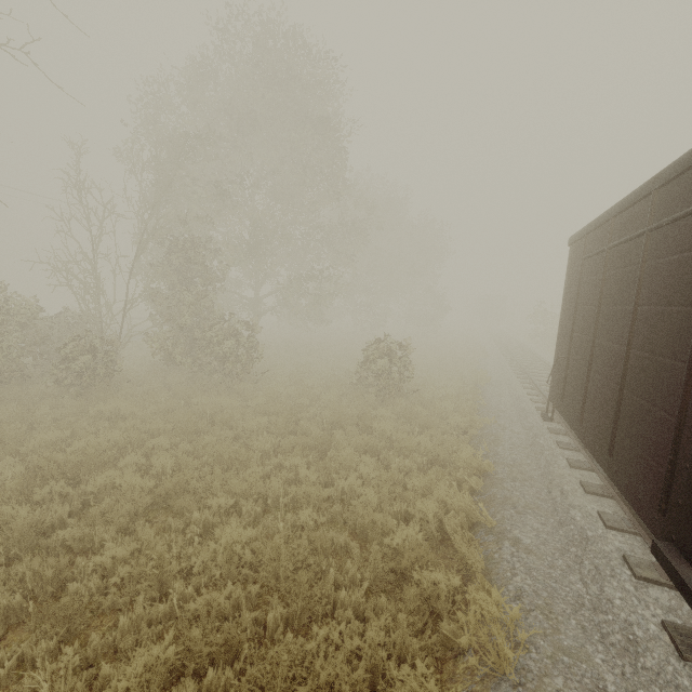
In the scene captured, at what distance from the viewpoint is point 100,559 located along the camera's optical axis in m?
4.42

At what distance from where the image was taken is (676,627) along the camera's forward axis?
355 cm

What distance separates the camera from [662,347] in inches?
138

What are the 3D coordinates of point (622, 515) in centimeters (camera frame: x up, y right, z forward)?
(-273, 445, 557)

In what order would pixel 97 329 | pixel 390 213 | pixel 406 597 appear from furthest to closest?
pixel 390 213 → pixel 97 329 → pixel 406 597

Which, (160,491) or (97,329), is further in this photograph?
(97,329)

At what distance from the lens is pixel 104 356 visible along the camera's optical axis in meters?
11.5

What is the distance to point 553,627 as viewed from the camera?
370cm

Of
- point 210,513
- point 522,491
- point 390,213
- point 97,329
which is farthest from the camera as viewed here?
point 390,213

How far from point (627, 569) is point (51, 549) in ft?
25.7

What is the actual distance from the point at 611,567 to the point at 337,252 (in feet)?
60.8

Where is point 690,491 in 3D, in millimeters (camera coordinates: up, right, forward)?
(-1201, 2844, 2857)

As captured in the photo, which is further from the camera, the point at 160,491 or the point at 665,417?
the point at 160,491

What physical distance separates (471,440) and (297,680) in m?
7.50

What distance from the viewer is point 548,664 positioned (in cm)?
332

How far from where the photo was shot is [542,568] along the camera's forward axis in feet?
14.9

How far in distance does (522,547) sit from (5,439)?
33.2 ft

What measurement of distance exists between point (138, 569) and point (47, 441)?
4837mm

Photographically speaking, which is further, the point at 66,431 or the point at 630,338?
the point at 66,431

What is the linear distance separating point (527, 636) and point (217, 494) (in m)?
4.89

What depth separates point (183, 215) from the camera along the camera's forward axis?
12.9m

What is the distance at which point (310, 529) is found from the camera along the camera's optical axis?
5578 mm
